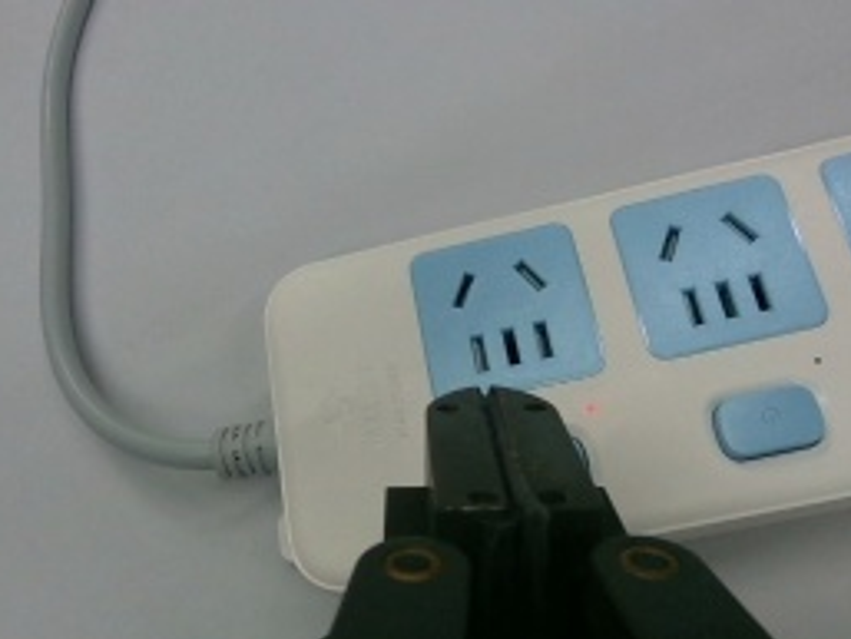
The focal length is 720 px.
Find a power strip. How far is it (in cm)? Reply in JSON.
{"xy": [816, 326], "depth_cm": 13.2}
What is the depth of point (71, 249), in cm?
20.3
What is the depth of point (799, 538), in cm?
15.0
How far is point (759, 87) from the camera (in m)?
0.185
